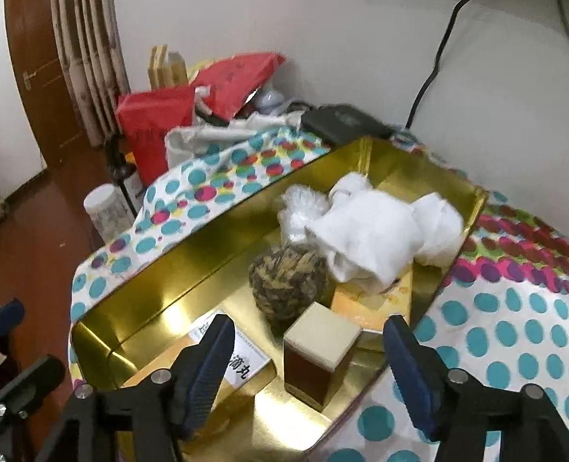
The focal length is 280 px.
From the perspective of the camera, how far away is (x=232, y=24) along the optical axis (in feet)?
1.86

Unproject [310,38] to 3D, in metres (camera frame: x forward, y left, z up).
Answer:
(0.431, -0.039, 0.352)

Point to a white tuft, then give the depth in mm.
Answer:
(300, 210), 228 mm

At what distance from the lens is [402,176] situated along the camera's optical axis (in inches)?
11.29

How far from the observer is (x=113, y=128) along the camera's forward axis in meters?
2.08

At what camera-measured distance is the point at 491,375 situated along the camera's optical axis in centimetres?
14.8

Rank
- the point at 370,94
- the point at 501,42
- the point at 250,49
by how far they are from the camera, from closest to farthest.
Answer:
the point at 501,42
the point at 370,94
the point at 250,49

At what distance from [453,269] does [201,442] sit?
24.6 centimetres

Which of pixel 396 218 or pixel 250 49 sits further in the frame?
pixel 250 49

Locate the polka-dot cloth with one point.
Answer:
[516,348]

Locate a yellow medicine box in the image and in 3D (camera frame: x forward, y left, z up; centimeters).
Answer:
[244,357], at (14.9, 2.4, -7.1)

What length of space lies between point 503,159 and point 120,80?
8.506 feet

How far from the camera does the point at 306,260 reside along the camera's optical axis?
0.566 ft

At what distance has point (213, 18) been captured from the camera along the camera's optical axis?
0.61 m

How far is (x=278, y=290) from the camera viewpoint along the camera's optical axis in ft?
0.54

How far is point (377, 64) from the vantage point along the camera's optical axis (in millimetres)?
366

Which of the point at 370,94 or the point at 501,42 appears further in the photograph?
the point at 370,94

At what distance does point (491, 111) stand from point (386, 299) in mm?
292

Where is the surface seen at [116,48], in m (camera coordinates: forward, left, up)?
(1.693, 1.422, 1.526)

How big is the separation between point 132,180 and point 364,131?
0.40 metres

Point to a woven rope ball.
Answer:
(288, 280)

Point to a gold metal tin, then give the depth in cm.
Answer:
(147, 302), 19.4 cm

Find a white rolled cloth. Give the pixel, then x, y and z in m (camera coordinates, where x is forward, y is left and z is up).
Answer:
(378, 233), at (0.155, -0.053, -0.001)
